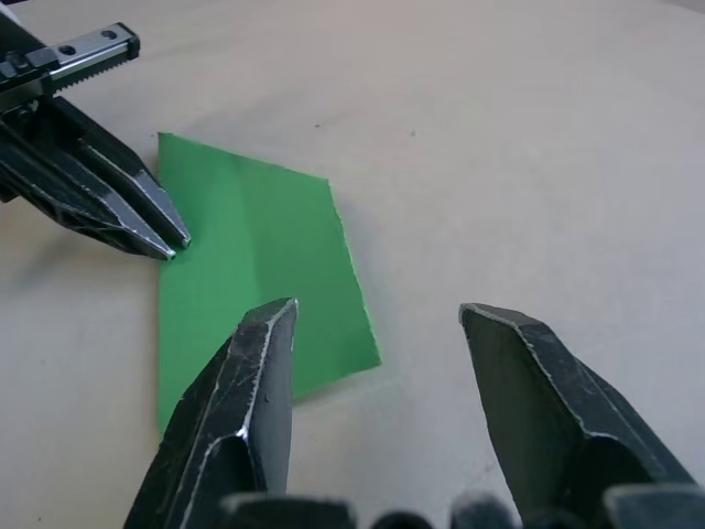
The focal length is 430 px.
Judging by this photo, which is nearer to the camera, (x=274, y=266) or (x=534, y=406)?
(x=534, y=406)

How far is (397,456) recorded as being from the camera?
115mm

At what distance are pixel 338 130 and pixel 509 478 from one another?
155 millimetres

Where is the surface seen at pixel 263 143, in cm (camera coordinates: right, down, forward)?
(-4.1, -5.4, 19.8)

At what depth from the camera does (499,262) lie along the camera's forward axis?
142 mm

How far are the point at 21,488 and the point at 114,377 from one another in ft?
0.120

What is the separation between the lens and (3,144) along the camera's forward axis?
0.480 feet

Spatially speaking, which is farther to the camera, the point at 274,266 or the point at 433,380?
the point at 274,266

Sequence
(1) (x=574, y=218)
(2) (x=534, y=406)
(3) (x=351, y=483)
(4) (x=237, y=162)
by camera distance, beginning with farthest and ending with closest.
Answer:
(4) (x=237, y=162), (1) (x=574, y=218), (3) (x=351, y=483), (2) (x=534, y=406)

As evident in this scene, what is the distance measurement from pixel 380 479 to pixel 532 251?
0.086 m

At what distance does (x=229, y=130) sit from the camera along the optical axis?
0.208 meters

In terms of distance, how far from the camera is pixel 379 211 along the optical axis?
163mm

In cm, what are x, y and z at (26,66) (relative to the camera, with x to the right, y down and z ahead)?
(-10.7, -6.4, 13.9)

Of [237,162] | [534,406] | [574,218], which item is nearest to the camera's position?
[534,406]

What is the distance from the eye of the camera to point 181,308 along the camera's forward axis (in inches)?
6.13

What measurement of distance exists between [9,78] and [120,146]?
0.124 ft

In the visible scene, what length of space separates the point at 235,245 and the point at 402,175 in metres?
0.071

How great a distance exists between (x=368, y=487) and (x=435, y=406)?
0.091 ft

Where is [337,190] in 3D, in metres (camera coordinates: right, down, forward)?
(-0.006, -0.028, 0.172)

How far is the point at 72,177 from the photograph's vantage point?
150 millimetres

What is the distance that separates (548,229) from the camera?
14.7 centimetres

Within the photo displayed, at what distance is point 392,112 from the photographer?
0.637 ft

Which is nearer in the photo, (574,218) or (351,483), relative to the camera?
(351,483)
